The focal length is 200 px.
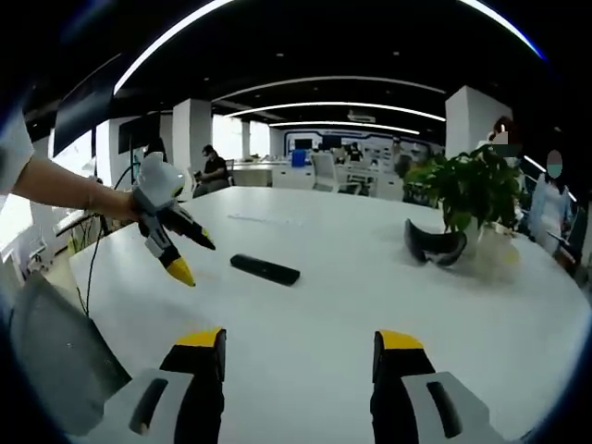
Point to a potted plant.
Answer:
(474,190)

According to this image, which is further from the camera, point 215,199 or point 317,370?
point 215,199

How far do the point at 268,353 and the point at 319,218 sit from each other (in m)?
0.517

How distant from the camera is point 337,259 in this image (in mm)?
419

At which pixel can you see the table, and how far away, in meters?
[370,287], 0.329 meters

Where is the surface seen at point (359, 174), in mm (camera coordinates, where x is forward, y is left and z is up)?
(2930, -1006, 1016)

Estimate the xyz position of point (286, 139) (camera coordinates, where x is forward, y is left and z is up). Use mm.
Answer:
(5393, 326, 2974)

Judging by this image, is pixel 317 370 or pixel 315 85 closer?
pixel 317 370

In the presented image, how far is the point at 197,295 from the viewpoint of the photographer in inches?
11.71

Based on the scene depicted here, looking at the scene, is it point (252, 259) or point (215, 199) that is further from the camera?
point (215, 199)

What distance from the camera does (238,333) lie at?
0.770 feet

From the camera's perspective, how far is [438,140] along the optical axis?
13.802ft

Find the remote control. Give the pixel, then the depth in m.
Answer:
[265, 269], 0.364 m

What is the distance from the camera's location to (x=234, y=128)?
16.384ft

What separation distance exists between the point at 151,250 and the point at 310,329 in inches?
10.09

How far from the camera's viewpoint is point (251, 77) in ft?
8.720

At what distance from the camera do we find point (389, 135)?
4819mm

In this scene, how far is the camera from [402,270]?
37.2 centimetres

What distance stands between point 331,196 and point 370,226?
44.0cm

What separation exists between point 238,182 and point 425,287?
354.8 centimetres
